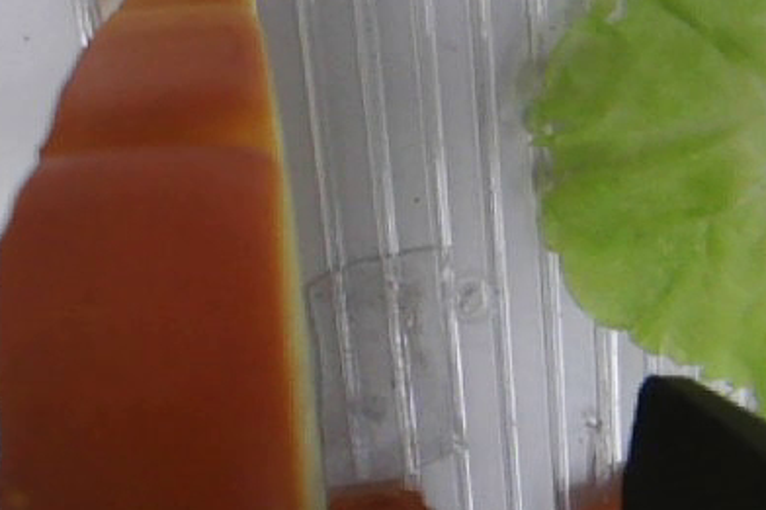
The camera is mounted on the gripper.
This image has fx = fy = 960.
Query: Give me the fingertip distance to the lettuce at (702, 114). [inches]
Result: 4.4 in
